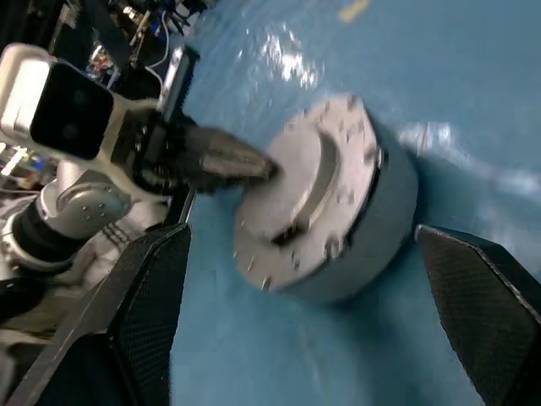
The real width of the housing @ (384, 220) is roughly 5.9 centimetres.
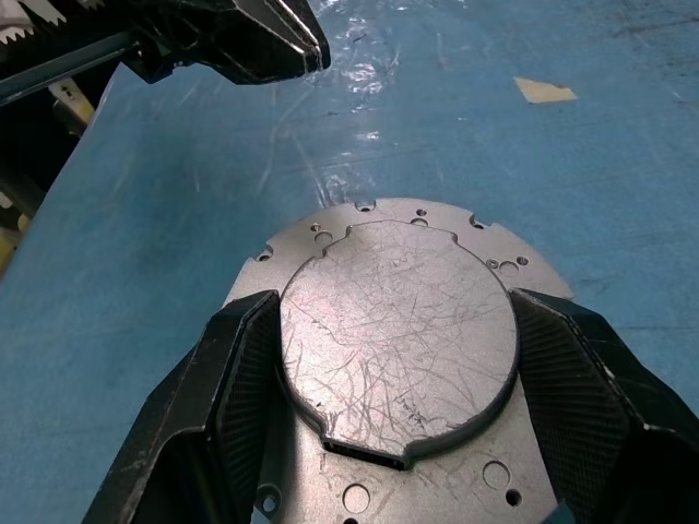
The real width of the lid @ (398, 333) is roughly 5.3 centimetres.
